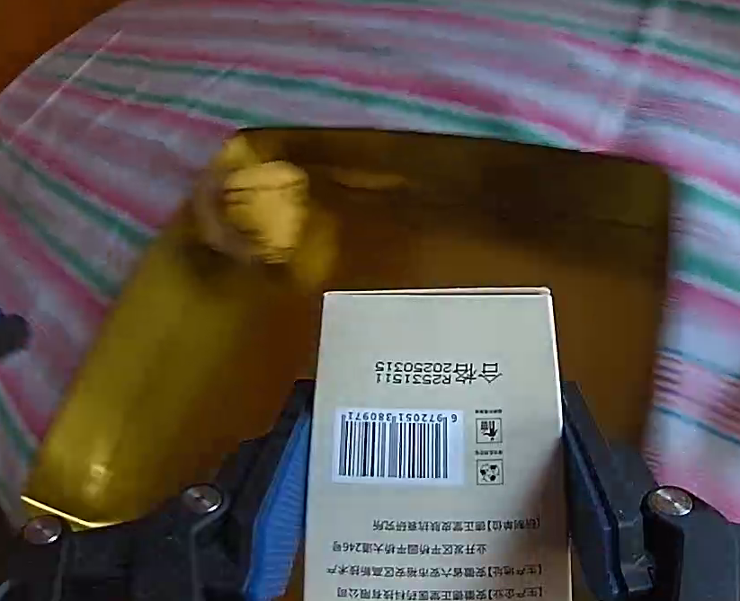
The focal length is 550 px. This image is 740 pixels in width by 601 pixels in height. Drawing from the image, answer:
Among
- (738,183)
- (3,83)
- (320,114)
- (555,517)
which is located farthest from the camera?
(3,83)

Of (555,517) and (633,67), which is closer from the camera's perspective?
(555,517)

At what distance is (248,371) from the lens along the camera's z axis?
30.7 centimetres

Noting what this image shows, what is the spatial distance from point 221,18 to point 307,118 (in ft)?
0.902

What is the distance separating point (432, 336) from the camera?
11.2cm

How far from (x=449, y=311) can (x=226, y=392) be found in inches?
8.65

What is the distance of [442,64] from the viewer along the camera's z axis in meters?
0.393

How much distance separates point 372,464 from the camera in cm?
10.2

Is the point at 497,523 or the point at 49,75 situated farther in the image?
the point at 49,75

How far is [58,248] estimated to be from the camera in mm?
437

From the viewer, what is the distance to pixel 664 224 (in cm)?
22.9

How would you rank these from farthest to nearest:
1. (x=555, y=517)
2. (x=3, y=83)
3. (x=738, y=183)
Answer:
(x=3, y=83)
(x=738, y=183)
(x=555, y=517)

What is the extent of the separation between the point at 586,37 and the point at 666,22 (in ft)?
0.219

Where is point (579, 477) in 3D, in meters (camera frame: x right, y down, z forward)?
(0.035, 0.031, 0.087)

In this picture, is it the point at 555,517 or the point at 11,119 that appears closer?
the point at 555,517

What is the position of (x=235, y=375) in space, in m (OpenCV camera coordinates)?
(-0.077, 0.044, 0.307)

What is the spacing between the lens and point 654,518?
0.070 meters

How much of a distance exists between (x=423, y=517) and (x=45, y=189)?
560 millimetres

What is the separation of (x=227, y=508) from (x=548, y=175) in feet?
0.796

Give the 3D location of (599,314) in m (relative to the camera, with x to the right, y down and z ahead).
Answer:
(0.113, 0.009, 0.259)

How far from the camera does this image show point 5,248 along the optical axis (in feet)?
1.548

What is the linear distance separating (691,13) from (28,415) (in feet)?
1.909

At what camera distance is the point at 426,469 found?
10.0 cm
